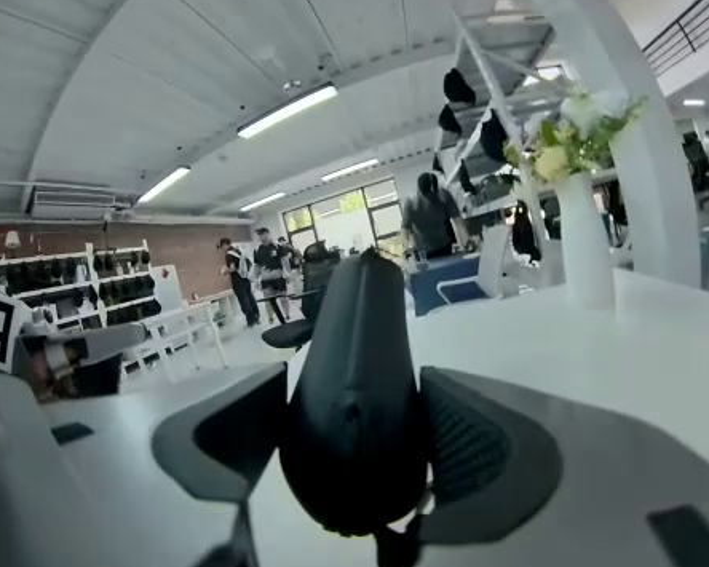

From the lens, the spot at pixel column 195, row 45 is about 3.9 ft away.
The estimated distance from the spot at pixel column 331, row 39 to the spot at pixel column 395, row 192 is 10.4 ft.
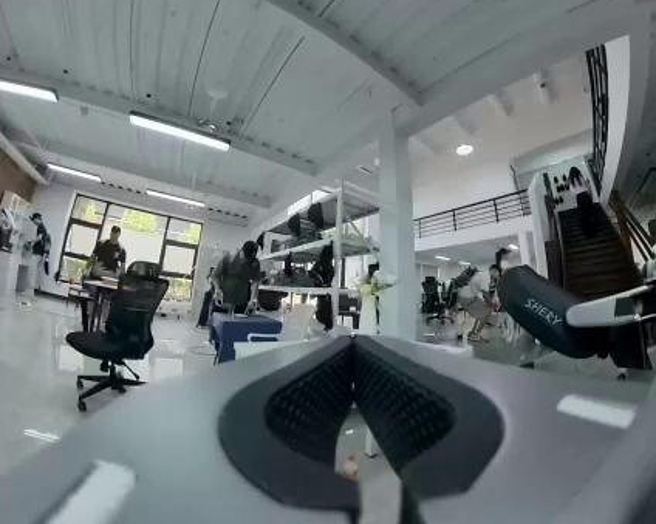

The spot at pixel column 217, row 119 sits 8.2 ft from the camera.
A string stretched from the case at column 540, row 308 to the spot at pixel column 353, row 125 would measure 9.5 ft.
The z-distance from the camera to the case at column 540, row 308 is 0.7 ft.
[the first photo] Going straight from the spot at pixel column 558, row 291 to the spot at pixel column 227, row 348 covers 12.8 ft.
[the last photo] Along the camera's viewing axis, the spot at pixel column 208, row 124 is 7.0 ft out.
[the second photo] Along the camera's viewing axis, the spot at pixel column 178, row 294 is 16.9 ft out.
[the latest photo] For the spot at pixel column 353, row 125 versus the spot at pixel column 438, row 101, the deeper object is the spot at pixel column 353, row 125.
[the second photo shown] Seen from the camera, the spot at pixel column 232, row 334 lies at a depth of 7.3 ft.
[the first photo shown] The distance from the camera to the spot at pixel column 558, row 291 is 1.5 ft.
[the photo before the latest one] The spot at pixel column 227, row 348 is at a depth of 11.2 ft.
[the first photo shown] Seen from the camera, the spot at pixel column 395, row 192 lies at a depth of 14.8 ft.
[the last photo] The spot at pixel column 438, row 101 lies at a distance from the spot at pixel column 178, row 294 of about 20.1 ft.
